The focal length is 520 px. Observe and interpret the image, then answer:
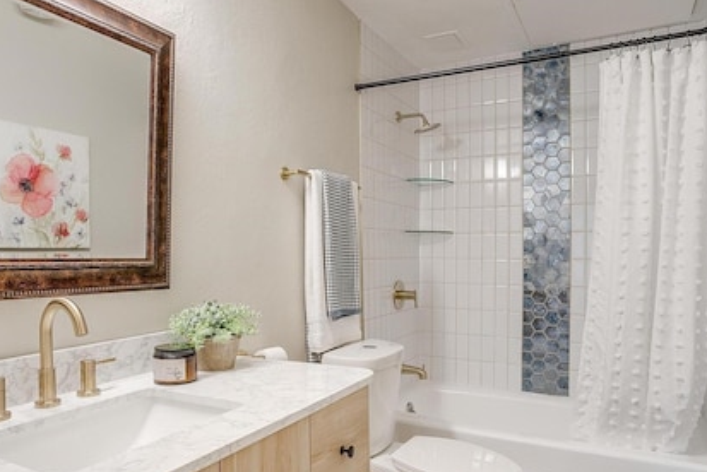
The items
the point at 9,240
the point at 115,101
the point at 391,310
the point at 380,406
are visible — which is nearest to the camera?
the point at 9,240

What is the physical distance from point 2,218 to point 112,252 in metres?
0.28

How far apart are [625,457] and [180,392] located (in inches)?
70.5

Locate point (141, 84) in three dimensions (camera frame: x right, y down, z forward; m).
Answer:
(-0.59, -0.42, 1.41)

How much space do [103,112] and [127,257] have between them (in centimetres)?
38

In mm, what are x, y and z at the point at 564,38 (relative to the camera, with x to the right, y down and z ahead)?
(1151, -1086, 2990)

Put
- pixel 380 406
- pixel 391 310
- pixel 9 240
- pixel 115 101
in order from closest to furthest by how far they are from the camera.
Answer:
pixel 9 240, pixel 115 101, pixel 380 406, pixel 391 310

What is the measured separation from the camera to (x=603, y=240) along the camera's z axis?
7.27 ft

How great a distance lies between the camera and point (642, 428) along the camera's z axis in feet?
7.03

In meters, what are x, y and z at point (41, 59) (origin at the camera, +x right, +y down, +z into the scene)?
(-0.72, -0.41, 1.17)

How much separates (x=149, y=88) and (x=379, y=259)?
1.60 metres

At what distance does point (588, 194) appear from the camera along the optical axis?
3.00 meters

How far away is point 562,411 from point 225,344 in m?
2.08

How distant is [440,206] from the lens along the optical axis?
3339 millimetres

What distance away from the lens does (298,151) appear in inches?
83.4

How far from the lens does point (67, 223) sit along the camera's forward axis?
121cm

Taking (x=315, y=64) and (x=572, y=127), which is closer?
(x=315, y=64)

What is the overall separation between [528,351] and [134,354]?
2.40 m

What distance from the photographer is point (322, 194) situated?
2075 mm

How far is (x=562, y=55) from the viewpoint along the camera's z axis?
2046 mm

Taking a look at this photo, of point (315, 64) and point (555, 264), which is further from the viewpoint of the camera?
point (555, 264)

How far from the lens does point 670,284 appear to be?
2.08 metres
